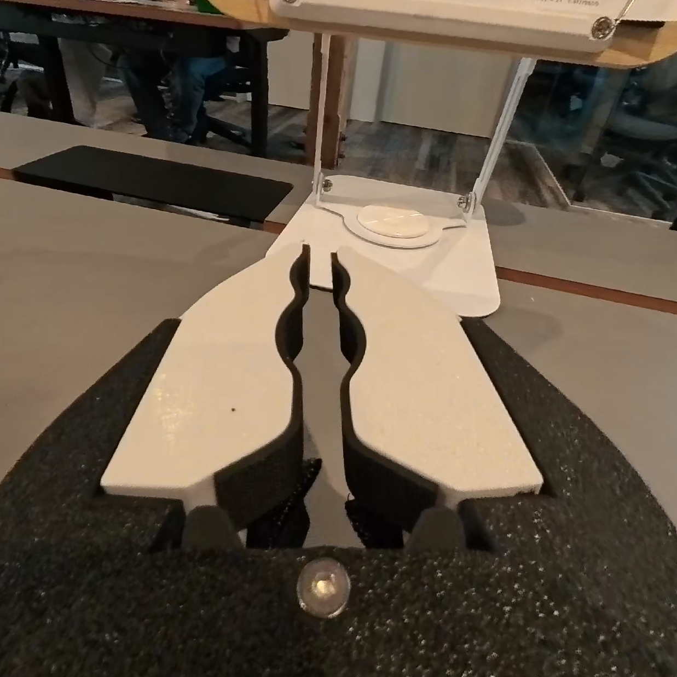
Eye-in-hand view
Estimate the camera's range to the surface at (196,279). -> It's roughly 11.4 in from the lens.
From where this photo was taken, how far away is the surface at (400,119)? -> It's roughly 136.1 in from the lens.
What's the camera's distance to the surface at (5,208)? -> Somewhere near 13.1 in.
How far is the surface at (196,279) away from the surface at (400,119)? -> Estimated: 145.2 in.
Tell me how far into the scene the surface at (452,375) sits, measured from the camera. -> 3.3 in.
